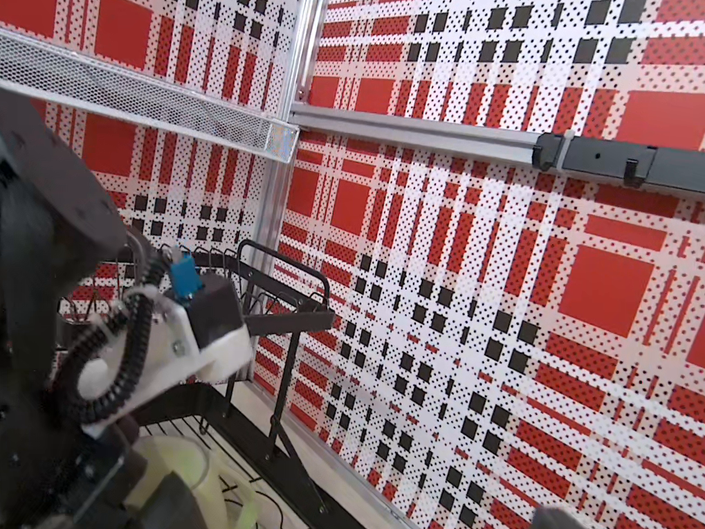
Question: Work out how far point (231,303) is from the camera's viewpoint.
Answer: 22.9 cm.

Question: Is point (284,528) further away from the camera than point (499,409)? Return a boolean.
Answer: False

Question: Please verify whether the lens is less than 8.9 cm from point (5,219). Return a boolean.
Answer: False

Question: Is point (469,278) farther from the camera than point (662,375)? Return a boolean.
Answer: True

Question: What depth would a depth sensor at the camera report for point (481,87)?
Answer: 59.4 cm.

